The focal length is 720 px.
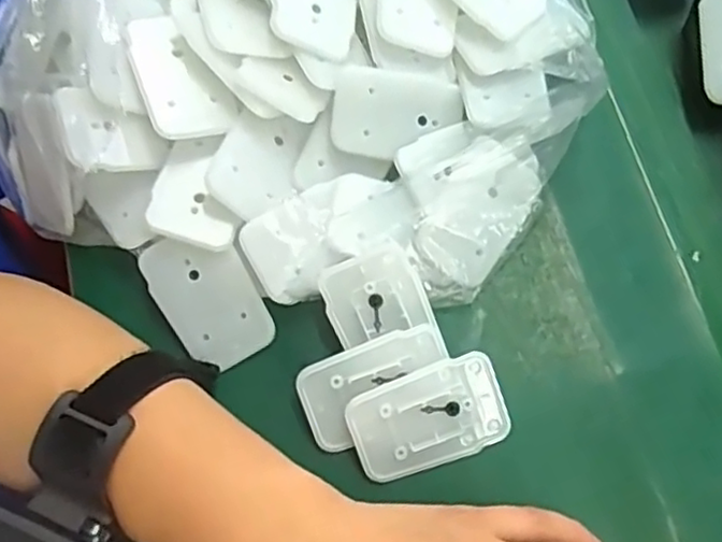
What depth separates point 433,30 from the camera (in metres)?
0.363

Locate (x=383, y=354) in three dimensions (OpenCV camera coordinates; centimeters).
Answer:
(1.0, 3.8, 32.8)

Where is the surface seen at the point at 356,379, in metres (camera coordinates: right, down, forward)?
(-0.002, 0.049, 0.328)

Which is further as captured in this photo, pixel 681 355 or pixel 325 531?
pixel 681 355

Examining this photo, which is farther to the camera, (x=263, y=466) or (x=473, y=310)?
(x=473, y=310)

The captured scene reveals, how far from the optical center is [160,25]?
1.166ft

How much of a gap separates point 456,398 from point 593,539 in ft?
0.268

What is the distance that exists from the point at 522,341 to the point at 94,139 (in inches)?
8.83

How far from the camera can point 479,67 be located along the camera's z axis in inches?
14.41

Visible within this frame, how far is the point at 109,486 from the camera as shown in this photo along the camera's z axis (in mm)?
273

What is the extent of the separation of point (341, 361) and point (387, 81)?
14.1cm

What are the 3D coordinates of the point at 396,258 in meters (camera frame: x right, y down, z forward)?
(0.017, -0.006, 0.340)

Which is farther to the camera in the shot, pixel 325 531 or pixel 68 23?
pixel 68 23

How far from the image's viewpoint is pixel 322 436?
33.2 centimetres

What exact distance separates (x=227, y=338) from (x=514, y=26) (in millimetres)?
211

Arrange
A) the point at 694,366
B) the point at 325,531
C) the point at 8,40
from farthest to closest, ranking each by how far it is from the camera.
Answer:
the point at 8,40 > the point at 694,366 > the point at 325,531

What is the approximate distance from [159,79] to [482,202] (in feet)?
0.543

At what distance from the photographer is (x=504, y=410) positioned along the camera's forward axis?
1.075ft

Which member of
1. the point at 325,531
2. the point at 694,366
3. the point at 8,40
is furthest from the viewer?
the point at 8,40

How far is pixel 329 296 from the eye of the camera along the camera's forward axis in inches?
13.24

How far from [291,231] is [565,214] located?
142 mm

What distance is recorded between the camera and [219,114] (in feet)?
1.137

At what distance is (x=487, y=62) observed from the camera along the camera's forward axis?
365mm
